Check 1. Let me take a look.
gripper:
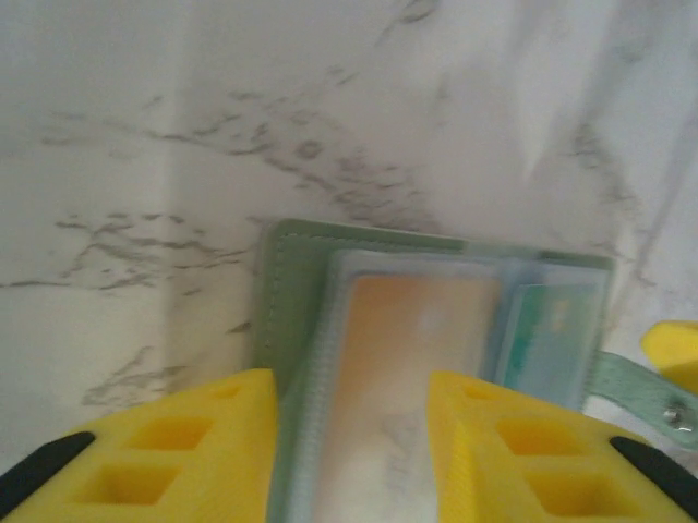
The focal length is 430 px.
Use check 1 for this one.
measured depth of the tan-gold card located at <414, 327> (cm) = 11.6
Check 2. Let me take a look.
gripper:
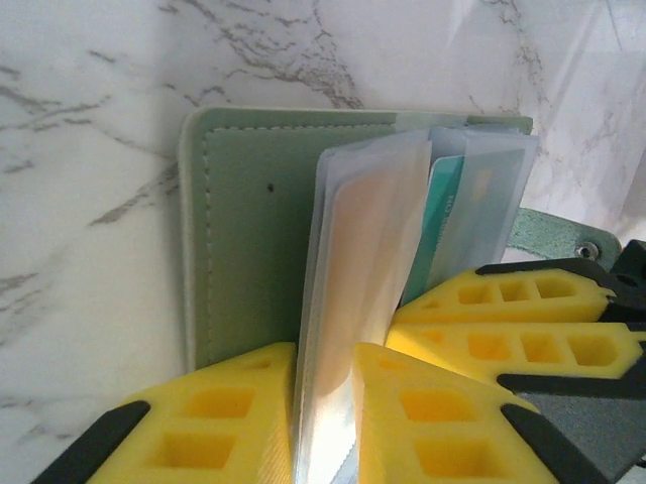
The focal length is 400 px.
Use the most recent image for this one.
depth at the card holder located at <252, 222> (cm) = 7.8
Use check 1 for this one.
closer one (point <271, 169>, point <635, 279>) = point <271, 169>
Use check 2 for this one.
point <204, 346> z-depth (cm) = 7.8
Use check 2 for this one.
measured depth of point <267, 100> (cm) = 7.5
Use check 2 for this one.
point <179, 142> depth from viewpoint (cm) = 6.5
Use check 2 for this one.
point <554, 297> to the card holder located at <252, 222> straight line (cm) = 10.3
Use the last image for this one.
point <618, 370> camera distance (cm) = 9.0
